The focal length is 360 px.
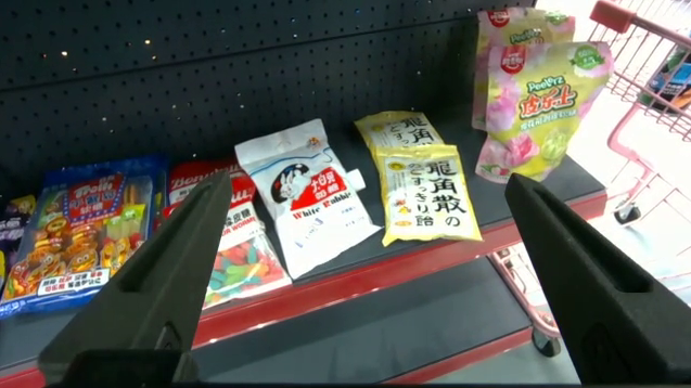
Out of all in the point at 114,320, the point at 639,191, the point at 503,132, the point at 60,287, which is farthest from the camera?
the point at 639,191

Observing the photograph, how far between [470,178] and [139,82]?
0.512 metres

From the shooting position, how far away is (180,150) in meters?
0.582

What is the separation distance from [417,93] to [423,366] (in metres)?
0.567

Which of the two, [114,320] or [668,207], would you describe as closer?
[114,320]

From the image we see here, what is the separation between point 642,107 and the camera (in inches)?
21.22

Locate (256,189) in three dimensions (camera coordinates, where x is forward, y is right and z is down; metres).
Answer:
(0.502, -0.126, -0.006)

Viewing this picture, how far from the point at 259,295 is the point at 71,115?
368 millimetres

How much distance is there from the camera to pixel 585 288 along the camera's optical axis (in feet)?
0.279

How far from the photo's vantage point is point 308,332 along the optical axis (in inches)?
31.14

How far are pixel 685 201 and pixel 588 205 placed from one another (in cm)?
69.3

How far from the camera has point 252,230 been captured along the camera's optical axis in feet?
1.483

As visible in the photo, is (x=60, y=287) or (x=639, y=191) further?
(x=639, y=191)

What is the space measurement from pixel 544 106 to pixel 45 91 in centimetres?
67.2

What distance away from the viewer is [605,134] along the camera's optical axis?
905 mm

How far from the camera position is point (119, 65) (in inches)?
18.58

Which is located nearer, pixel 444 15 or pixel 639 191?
pixel 444 15

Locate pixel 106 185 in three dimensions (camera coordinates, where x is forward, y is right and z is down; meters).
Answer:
(0.510, -0.346, -0.011)

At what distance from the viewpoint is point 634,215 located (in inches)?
43.11

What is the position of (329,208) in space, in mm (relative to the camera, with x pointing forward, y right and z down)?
(485, -23, 21)

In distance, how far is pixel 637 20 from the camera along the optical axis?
1.636 ft

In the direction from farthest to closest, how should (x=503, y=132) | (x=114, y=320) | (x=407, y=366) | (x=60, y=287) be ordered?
1. (x=407, y=366)
2. (x=503, y=132)
3. (x=60, y=287)
4. (x=114, y=320)

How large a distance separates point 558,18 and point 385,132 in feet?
1.102
